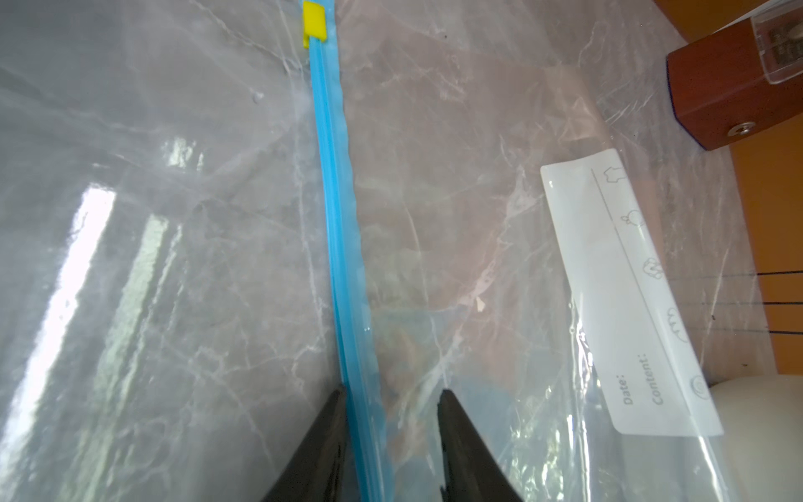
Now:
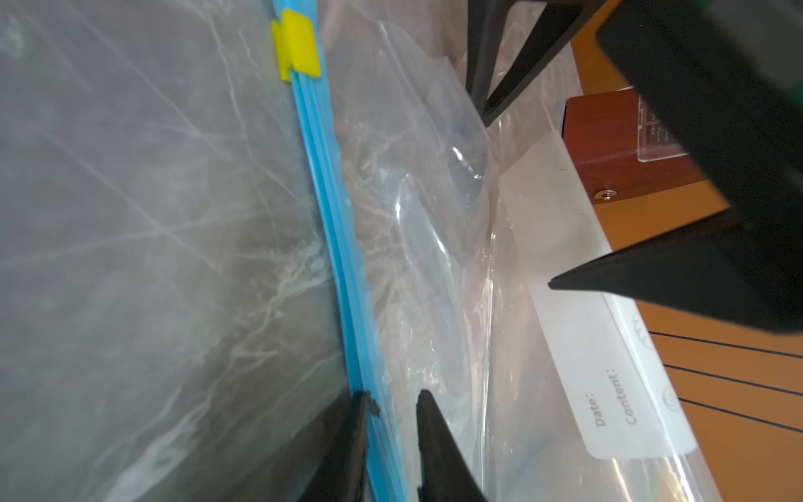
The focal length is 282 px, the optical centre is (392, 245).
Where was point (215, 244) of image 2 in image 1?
[484, 191]
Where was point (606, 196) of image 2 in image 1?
[743, 130]
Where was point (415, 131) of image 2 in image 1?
[548, 122]
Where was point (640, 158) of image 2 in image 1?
[772, 81]
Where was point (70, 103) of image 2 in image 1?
[443, 144]
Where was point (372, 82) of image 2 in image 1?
[522, 102]
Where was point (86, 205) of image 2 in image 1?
[452, 178]
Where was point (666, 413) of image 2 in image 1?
moved
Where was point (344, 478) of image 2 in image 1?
on the gripper
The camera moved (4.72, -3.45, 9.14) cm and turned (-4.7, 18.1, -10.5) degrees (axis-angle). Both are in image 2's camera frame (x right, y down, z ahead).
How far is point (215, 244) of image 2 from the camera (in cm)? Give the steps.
Match in image 1: (484, 191)
Lens distortion: small
Without the rotation = (484, 191) rotated by (4.7, -18.1, 10.5) degrees = (403, 179)
Parallax in x = 403 - 215 = 188 px
Pixels from centre = 403 - 392 = 11 px
Depth = (focal length * move right - pixels from centre * move ahead) / parallax = (282 * 4.72 - 11 * 9.14) / 188 = (1331.04 - 100.54) / 188 = 1230.5 / 188 = 6.5 cm
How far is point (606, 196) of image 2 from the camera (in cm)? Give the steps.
Match in image 1: (743, 130)
Lens distortion: small, but non-square pixels can throw off triangulation
Estimated depth: about 33.5 cm
